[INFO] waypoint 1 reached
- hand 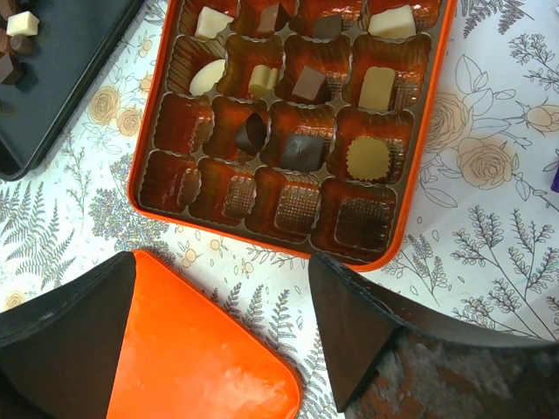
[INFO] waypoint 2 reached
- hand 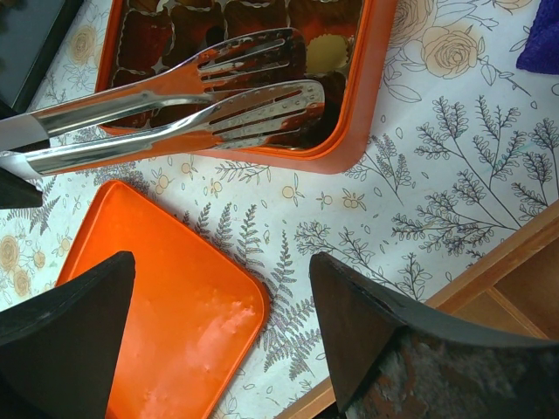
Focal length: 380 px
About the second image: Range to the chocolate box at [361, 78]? ~0.189 metres
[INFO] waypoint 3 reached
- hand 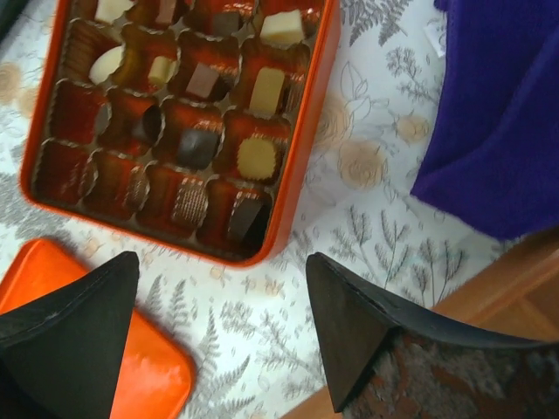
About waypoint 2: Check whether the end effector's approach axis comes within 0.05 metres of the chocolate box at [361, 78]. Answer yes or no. no
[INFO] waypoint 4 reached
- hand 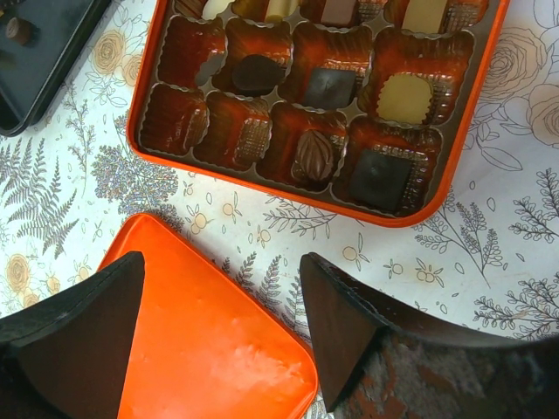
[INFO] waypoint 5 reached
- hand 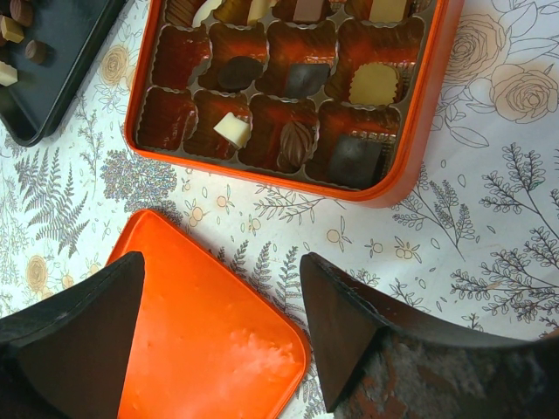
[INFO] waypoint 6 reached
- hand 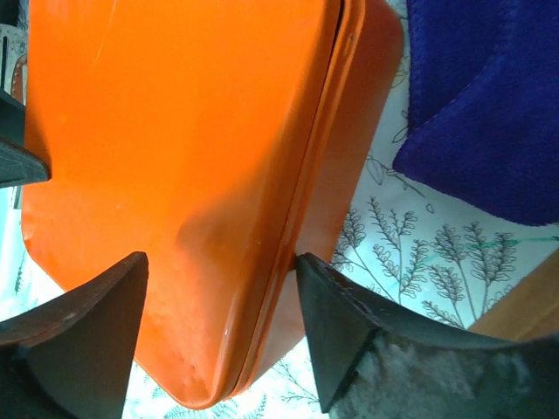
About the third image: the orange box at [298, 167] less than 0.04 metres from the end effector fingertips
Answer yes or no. no
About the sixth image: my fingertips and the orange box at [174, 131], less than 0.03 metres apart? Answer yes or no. no
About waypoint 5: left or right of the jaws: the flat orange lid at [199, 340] left
